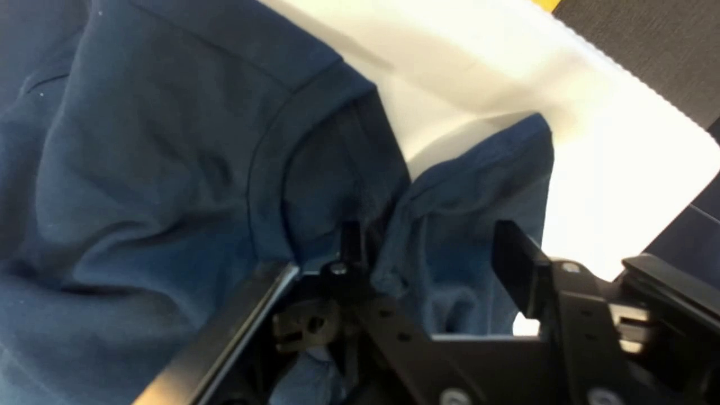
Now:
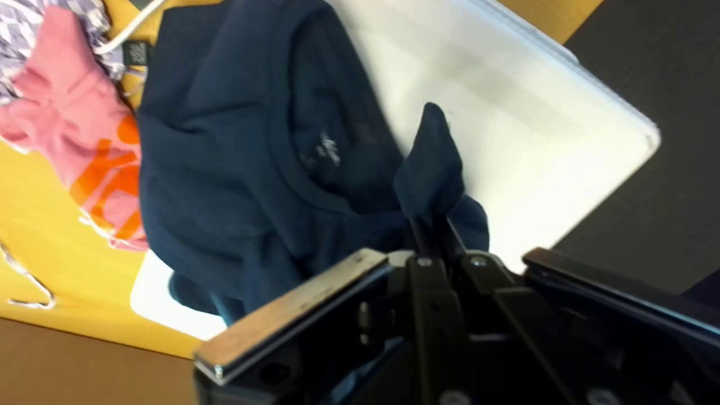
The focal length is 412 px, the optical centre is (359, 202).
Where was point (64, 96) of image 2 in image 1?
out of view
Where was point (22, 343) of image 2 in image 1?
out of view
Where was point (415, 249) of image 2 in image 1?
on the gripper
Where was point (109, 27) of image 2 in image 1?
out of view
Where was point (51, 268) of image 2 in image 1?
out of view
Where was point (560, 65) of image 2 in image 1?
[628, 80]
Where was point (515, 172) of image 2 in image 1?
[554, 228]
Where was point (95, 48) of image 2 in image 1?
out of view
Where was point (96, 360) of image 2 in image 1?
out of view
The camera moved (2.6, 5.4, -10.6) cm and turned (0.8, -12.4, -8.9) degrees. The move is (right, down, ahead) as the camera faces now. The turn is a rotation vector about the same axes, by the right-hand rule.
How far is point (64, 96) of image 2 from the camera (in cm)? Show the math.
Match in image 1: out of view, so can't triangulate
Depth by eye ≈ 39.3 cm
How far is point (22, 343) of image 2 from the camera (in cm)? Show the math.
Match in image 1: out of view, so can't triangulate
Depth by eye ≈ 60.2 cm
